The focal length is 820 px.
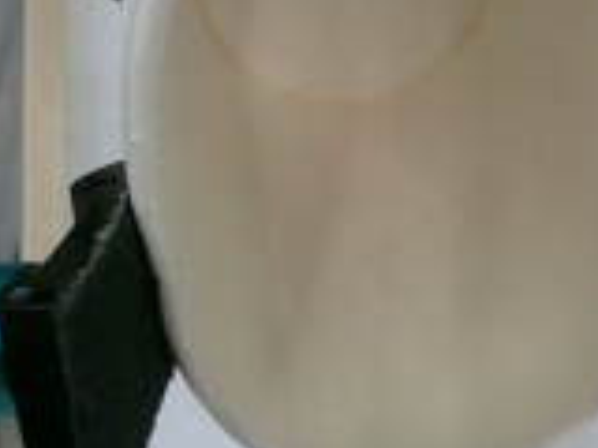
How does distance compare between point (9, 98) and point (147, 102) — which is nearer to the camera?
point (147, 102)

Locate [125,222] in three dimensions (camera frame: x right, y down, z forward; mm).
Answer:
(-19, 0, 90)

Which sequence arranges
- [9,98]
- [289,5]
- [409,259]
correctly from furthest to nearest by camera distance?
[9,98], [289,5], [409,259]

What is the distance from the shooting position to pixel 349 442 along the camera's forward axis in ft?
0.337

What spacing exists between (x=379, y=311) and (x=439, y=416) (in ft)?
0.068

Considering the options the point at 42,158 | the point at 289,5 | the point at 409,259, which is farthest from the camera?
the point at 42,158

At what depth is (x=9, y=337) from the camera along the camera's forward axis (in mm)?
76

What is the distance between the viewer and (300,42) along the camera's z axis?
162 millimetres

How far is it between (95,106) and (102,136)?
0.033 ft

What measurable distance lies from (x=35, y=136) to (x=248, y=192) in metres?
0.141

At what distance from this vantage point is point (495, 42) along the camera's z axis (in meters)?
0.149

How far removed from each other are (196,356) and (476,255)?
2.15 inches

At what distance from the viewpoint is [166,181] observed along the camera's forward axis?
0.089 meters

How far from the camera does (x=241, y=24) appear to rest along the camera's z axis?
15.7cm

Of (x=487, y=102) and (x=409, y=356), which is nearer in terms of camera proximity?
(x=409, y=356)

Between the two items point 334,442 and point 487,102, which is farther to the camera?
point 487,102

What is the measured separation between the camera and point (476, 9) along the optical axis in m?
0.157

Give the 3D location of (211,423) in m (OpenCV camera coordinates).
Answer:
(-0.024, 0.056, 0.227)

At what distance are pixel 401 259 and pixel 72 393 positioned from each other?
6.9 cm

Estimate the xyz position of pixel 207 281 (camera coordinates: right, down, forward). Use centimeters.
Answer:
(-1.1, 0.7, 10.0)

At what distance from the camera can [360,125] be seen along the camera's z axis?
161 millimetres

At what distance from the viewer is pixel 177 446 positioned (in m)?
0.225

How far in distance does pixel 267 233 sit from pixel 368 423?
36mm
